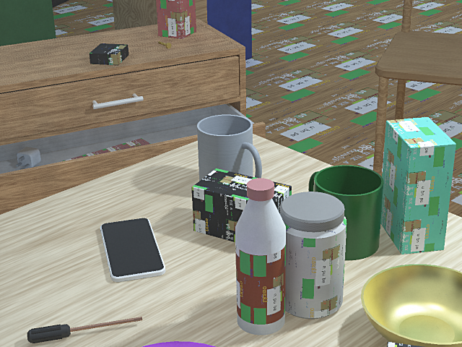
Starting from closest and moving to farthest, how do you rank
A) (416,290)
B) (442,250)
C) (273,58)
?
(416,290)
(442,250)
(273,58)

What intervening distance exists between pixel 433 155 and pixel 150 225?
407mm

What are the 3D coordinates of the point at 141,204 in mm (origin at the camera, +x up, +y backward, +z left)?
(-48, -1210, 136)

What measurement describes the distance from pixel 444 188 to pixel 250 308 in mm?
316

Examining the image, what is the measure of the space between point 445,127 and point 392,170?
2072 millimetres

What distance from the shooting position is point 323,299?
92.6 centimetres

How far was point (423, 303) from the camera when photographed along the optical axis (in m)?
0.95

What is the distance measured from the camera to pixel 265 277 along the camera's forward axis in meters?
0.88

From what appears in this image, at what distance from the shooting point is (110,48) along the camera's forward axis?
1850mm

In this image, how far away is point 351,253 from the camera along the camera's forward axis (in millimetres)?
1052

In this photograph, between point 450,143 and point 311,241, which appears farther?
point 450,143

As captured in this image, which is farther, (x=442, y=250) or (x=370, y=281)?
(x=442, y=250)

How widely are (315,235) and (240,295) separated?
0.363 feet

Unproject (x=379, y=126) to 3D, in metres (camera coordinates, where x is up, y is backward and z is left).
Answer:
(0.140, -2.352, -0.440)

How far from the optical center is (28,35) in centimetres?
257.1

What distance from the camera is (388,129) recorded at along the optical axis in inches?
42.19

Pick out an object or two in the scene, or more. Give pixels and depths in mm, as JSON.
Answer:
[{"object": "phone", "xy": [131, 250], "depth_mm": 1075}, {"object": "jar", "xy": [314, 254], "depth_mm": 896}]

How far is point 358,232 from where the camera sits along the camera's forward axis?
1039mm
